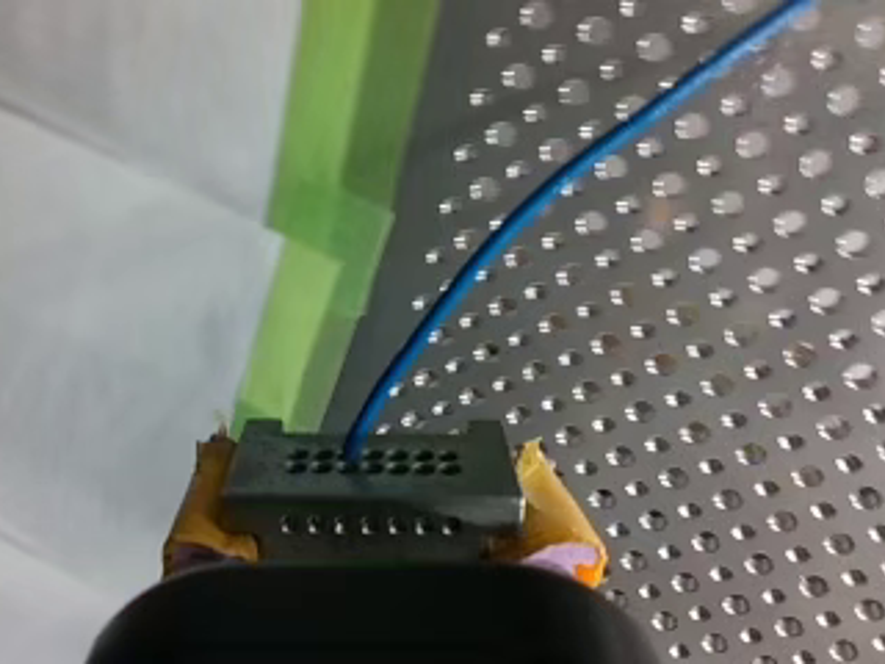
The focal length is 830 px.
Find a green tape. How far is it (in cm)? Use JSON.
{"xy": [363, 53], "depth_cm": 30.5}
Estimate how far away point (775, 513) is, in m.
0.306
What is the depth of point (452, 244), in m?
0.317
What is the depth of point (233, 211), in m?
0.346
